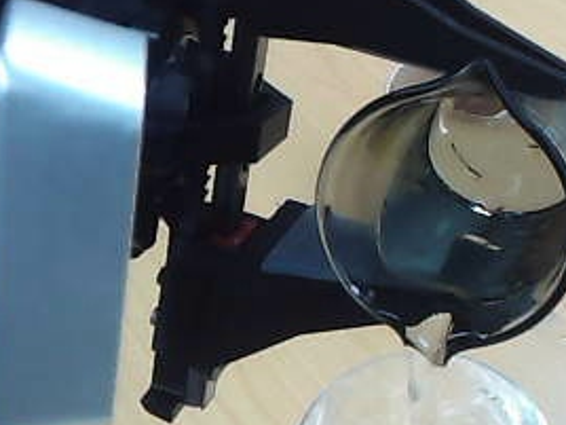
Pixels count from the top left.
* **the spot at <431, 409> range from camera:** 25 cm.
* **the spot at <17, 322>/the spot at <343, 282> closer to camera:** The spot at <17, 322>.
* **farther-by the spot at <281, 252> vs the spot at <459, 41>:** 4 cm.
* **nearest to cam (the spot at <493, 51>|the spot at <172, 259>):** The spot at <493, 51>.
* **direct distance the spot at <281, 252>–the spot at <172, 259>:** 3 cm.
